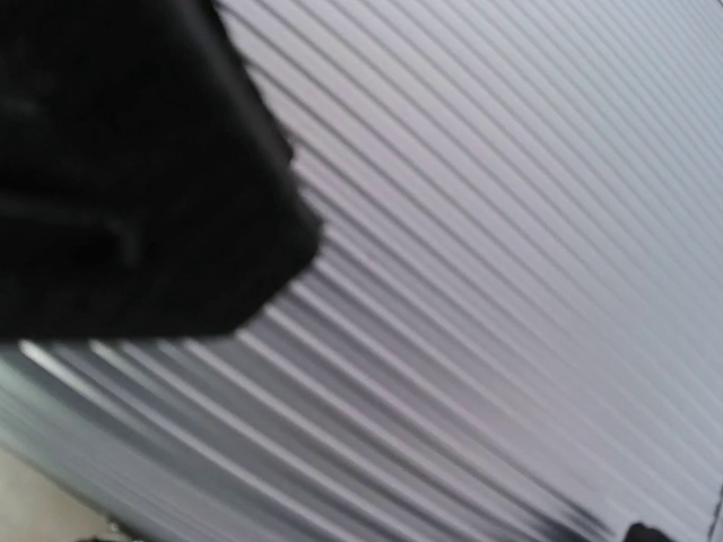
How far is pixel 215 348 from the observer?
12.3cm

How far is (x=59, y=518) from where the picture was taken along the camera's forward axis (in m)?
0.11

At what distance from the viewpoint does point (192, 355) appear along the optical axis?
4.76 inches

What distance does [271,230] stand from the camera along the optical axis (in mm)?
43

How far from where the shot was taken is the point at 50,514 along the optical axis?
0.359ft

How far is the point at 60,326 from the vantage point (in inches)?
1.67
